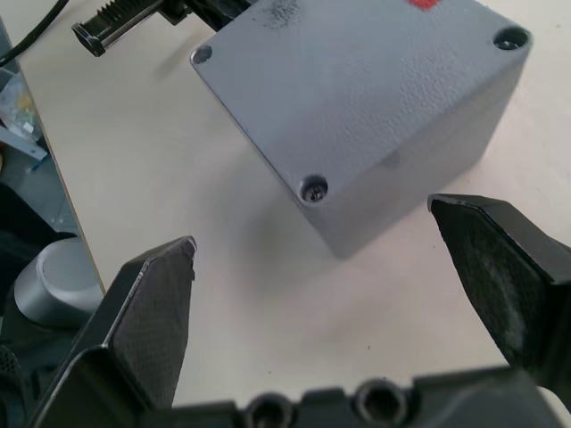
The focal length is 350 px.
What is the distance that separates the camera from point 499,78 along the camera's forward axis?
8.6cm

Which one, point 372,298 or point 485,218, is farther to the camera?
point 372,298

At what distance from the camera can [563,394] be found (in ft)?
0.199

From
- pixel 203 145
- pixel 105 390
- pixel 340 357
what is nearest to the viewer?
pixel 105 390

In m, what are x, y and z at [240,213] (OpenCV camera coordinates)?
(-0.021, 0.000, 0.156)

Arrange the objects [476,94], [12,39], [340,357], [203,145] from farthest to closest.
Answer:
[12,39] → [203,145] → [340,357] → [476,94]

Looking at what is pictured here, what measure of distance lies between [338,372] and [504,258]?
0.243ft

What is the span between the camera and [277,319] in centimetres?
13.3

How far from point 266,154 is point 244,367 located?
81mm

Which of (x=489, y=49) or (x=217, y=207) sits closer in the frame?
(x=489, y=49)

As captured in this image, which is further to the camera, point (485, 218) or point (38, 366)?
point (38, 366)

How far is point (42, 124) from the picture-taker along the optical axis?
21.3 cm

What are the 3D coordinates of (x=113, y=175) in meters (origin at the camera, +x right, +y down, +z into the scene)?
(-0.092, -0.020, 0.184)

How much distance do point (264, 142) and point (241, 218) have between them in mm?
64

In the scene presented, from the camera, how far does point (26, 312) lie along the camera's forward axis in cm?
28.8

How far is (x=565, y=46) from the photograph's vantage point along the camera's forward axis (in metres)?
0.152

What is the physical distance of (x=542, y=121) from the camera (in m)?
0.139

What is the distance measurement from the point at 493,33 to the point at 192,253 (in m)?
0.104

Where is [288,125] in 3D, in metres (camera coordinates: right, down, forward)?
(0.001, -0.024, 0.097)

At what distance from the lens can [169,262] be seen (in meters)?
0.086

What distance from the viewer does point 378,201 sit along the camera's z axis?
10.8 cm

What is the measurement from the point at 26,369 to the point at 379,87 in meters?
0.317

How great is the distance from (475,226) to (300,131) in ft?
0.164
